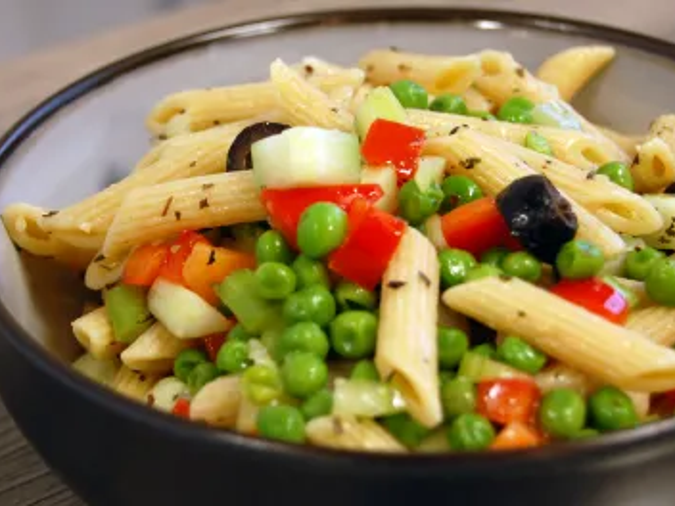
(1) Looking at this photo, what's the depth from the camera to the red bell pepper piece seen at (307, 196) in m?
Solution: 0.291
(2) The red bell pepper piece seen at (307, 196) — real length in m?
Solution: 0.020
